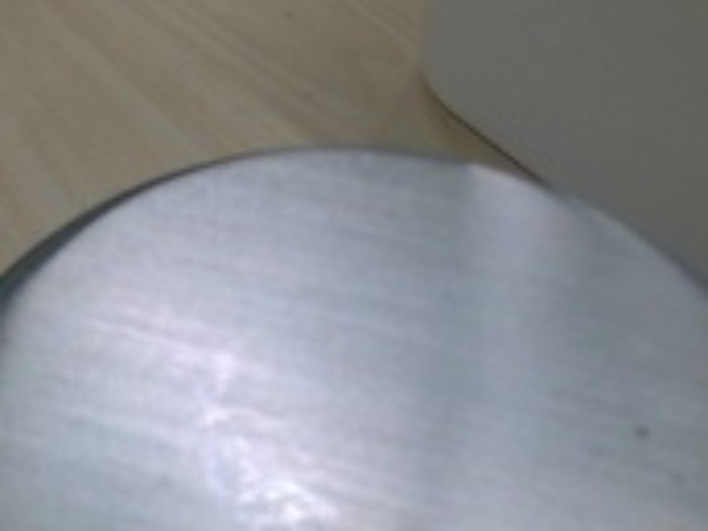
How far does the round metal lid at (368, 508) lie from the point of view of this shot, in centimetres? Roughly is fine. 7
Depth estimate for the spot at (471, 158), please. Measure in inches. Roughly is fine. 9
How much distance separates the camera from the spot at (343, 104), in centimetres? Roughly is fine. 26
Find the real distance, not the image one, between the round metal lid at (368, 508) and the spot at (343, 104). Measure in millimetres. 199
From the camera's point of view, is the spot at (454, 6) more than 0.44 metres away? No.
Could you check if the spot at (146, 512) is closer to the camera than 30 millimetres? No.
